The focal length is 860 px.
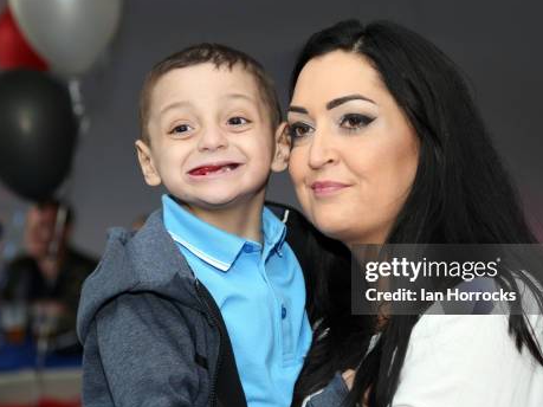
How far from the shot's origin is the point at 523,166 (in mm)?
3606

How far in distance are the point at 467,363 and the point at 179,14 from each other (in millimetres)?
2910

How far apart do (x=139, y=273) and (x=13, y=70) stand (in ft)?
8.53

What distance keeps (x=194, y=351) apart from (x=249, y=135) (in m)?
0.32

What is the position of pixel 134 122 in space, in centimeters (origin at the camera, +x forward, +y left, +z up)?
(403, 64, 38)

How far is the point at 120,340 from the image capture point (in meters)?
1.04

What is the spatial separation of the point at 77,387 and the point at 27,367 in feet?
0.80

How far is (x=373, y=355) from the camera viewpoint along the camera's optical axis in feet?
3.49

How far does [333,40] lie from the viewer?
1.17 meters

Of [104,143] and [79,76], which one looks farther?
[104,143]

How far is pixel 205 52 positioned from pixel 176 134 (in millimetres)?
126

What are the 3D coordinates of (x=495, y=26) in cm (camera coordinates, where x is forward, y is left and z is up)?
(361, -94, 75)

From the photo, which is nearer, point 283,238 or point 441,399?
point 441,399

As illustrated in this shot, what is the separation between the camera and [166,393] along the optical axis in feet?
3.24

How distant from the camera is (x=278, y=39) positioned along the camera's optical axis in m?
3.30

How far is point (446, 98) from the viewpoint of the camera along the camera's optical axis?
1.12 meters

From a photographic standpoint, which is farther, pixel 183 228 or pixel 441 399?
pixel 183 228

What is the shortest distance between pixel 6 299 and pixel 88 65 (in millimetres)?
1037

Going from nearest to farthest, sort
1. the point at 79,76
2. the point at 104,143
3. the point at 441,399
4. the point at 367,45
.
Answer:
1. the point at 441,399
2. the point at 367,45
3. the point at 79,76
4. the point at 104,143

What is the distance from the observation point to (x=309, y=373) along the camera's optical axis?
116 centimetres

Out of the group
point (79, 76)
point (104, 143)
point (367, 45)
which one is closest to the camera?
point (367, 45)

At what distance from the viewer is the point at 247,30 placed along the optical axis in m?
3.32

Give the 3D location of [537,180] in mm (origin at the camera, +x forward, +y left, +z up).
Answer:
(3660, -1142, 99)
